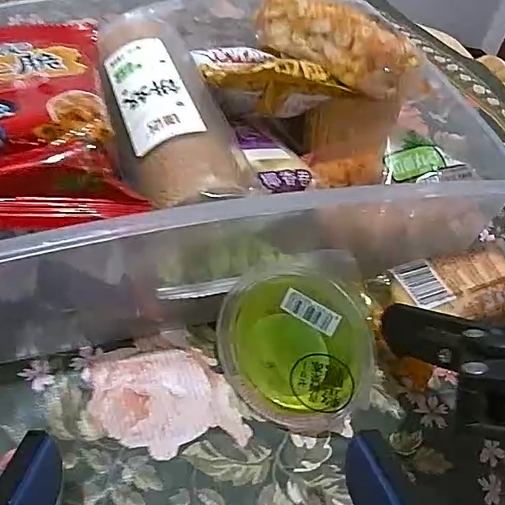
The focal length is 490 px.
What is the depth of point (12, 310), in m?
0.142
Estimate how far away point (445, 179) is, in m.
0.180
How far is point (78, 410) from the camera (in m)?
0.168
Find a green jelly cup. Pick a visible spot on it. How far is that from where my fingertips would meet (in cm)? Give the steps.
Where the fingertips would meet: pixel (206, 439), depth ≈ 13.1 cm
Green jelly cup: pixel (295, 340), depth ≈ 15.4 cm
Forward = object depth - fingertip depth = 15.4 - 13.1 = 2.3 cm
Right of the fingertips ≈ 2.8 cm
Down from the fingertips ≈ -2.5 cm
Distance = √(forward² + right² + down²) = √(2.3² + 2.8² + (-2.5)²) = 4.4 cm
